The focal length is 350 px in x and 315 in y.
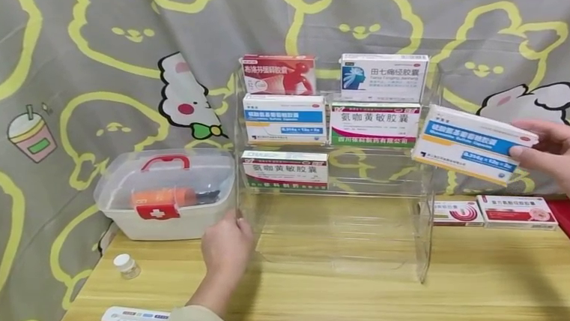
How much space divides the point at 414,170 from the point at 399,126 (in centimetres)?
20.3

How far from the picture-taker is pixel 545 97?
533 mm

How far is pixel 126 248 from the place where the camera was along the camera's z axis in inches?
27.80

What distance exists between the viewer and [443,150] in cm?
42.6

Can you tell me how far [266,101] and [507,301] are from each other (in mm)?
519

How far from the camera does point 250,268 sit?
2.037 feet

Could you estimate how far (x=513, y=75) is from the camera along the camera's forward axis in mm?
503

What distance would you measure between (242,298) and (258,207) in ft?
0.708

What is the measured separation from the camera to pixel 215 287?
45.6 cm

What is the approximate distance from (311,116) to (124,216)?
1.309 ft

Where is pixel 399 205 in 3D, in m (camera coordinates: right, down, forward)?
(0.243, 0.106, 0.714)

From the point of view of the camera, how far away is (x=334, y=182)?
726 mm

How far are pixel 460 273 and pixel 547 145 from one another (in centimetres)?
30.1

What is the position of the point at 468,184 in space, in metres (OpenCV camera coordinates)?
(0.388, 0.056, 0.698)

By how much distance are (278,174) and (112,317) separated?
1.167ft

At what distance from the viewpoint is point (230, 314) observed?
56.1 centimetres

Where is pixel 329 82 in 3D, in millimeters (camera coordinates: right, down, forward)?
(76, -146, 588)

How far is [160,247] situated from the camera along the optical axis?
2.292 ft
